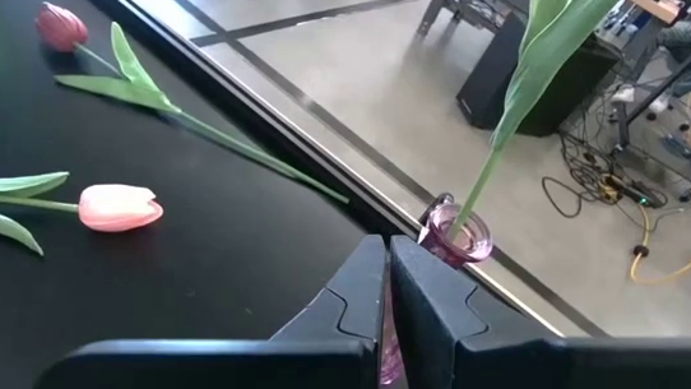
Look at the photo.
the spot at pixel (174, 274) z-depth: 29.1 cm
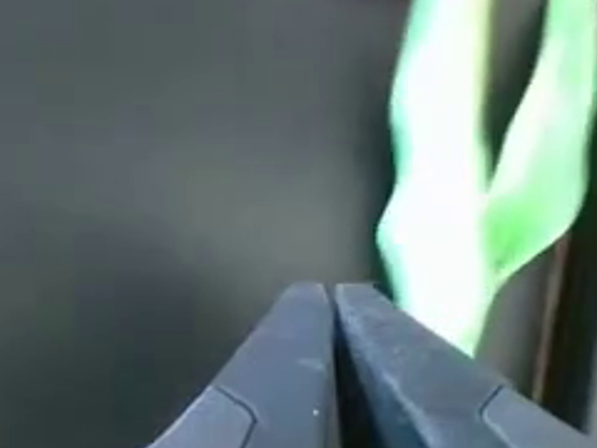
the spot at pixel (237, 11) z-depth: 16.8 cm
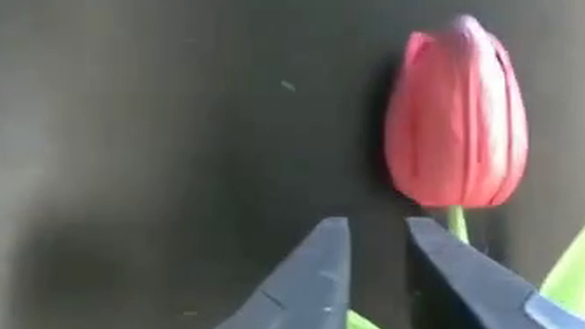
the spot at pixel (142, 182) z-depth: 15.8 cm
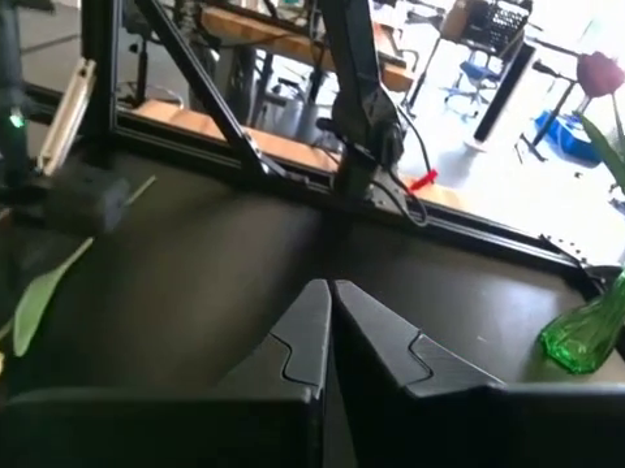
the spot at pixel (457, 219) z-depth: 67.0 cm
